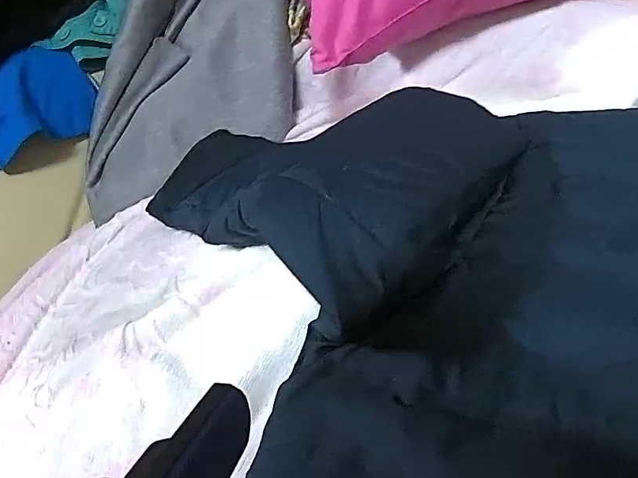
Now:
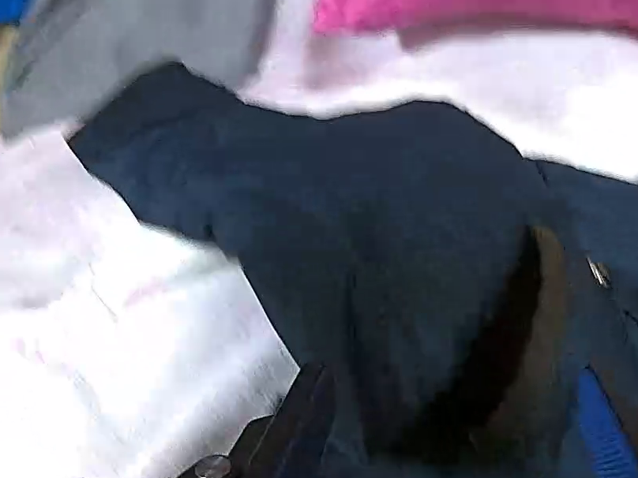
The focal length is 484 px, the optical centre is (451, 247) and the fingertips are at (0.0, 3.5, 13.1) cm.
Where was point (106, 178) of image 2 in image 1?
[180, 225]
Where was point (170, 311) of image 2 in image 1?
[237, 297]
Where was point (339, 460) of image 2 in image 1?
[352, 362]
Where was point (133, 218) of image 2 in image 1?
[205, 246]
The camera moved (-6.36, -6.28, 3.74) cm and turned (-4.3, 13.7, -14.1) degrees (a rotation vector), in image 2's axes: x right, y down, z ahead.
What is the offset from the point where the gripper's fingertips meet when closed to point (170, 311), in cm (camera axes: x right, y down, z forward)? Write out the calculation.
Same point in image 1: (237, 297)
Lens distortion: too large to triangulate
Depth ≈ 20.9 cm
Right of the camera ≈ -13.9 cm
Down from the camera ≈ 3.2 cm
Offset = (right, down, depth) - fingertips = (-13.9, 3.2, 20.9) - (0.0, 3.5, 13.1) = (-13.9, -0.3, 7.8) cm
Is that point where the fingertips would close? no
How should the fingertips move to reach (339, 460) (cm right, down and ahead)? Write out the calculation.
Same point in image 1: (352, 362)
Lens distortion: too large to triangulate
Depth ≈ 16.9 cm
Right of the camera ≈ -4.3 cm
Down from the camera ≈ 8.2 cm
Offset = (right, down, depth) - fingertips = (-4.3, 8.2, 16.9) - (0.0, 3.5, 13.1) = (-4.3, 4.7, 3.8) cm
Is that point where the fingertips would close? no
